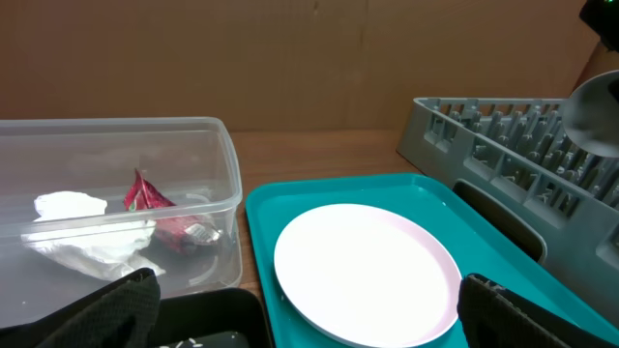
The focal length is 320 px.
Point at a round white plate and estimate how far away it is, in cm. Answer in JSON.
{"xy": [368, 274], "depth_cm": 32.0}
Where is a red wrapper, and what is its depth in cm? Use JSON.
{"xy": [184, 231], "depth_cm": 24.6}
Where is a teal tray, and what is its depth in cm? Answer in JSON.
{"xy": [411, 194], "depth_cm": 47.2}
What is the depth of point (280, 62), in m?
0.569
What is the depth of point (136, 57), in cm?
49.8
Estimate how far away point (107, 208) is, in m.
0.360
